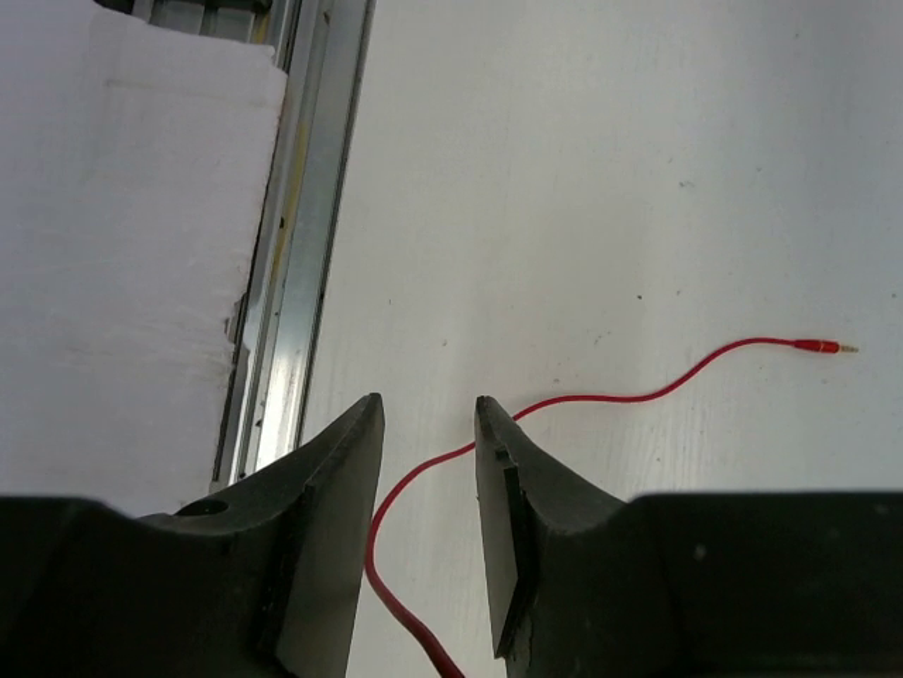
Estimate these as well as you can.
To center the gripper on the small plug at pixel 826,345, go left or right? right
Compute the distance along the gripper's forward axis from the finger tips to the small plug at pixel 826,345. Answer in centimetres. 12.3
